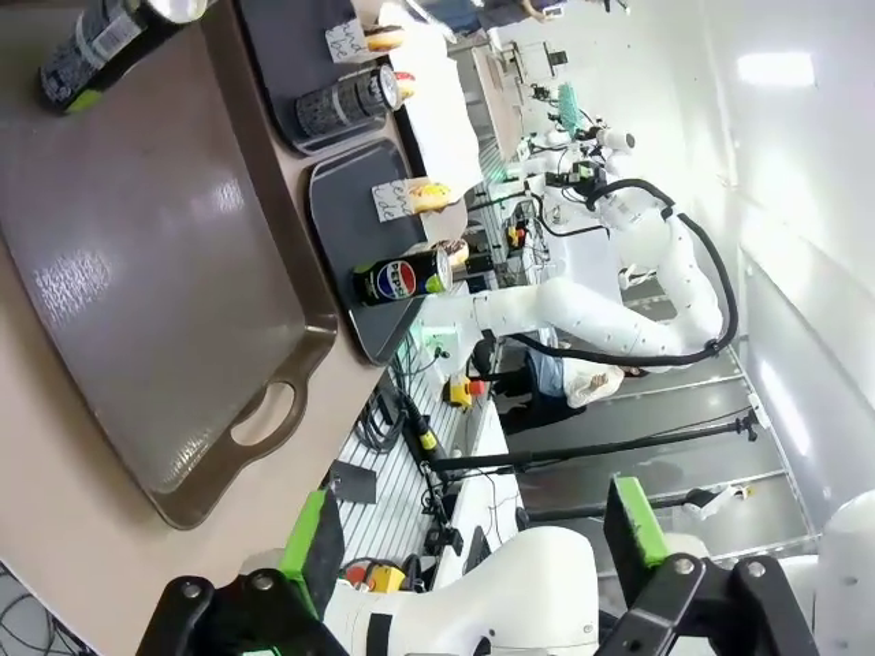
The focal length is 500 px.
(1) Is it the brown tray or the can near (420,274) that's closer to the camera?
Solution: The brown tray
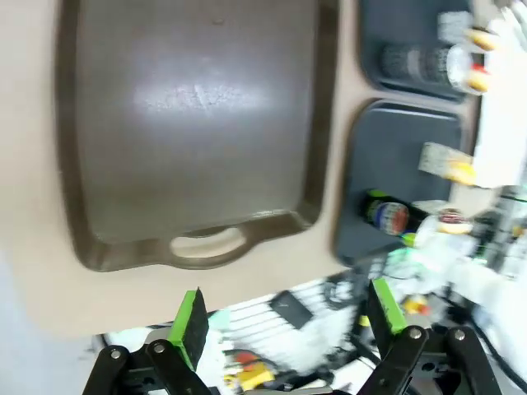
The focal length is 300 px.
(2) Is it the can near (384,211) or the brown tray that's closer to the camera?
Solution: The brown tray
